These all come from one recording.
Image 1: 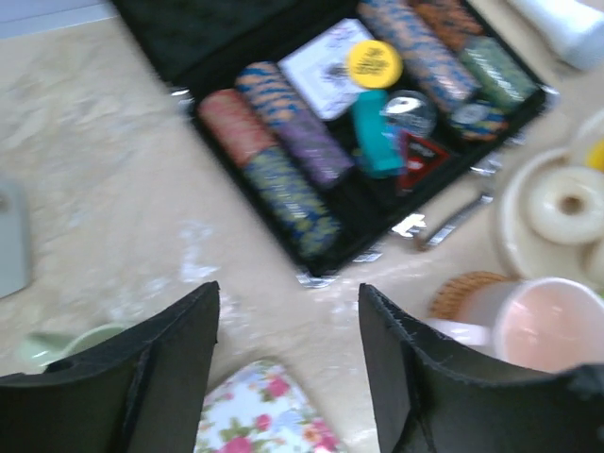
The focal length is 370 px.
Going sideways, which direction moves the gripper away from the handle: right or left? Left
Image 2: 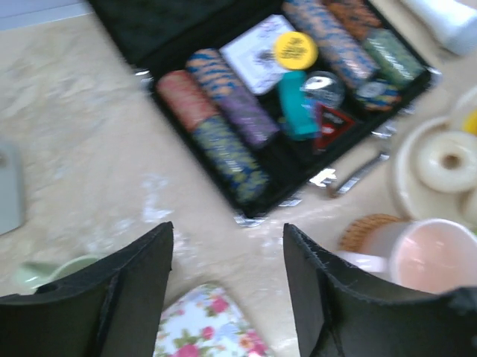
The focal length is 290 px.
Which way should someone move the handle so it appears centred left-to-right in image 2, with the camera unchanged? Left
